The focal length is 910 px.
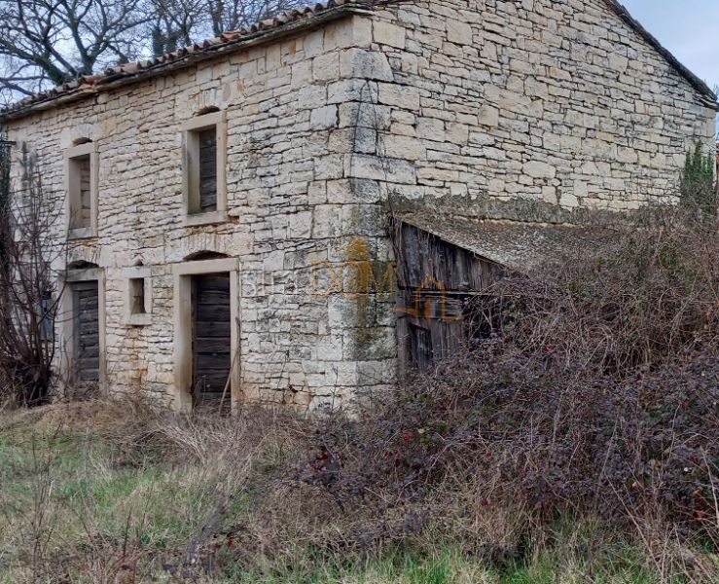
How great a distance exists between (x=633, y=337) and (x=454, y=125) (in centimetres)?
391

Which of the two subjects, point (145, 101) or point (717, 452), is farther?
point (145, 101)

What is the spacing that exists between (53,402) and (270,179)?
4.92 metres

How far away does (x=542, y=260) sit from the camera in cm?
888

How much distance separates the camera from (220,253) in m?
10.6

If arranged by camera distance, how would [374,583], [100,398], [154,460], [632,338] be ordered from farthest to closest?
[100,398] > [154,460] > [632,338] > [374,583]

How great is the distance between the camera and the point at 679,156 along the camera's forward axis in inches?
510

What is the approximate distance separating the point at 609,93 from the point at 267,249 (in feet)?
17.2

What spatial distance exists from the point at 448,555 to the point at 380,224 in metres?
4.57

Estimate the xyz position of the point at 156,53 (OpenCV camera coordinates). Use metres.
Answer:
(-5.09, -5.98, 22.67)

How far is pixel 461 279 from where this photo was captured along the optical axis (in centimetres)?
884

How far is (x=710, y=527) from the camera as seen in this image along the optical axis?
5219 mm

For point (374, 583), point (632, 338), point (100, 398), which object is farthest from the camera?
point (100, 398)

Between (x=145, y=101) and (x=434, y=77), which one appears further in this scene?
(x=145, y=101)

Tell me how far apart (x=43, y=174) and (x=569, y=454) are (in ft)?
33.5

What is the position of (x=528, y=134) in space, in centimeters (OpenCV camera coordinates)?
(203, -189, 1088)

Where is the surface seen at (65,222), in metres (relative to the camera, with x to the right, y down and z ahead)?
(-4.22, -1.00, 13.02)

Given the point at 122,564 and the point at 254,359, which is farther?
the point at 254,359

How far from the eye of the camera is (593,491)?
552 cm

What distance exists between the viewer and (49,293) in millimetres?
13250

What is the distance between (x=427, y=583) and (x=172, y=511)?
7.04ft

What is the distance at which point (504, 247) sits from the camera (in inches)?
368

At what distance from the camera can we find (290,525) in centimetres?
592
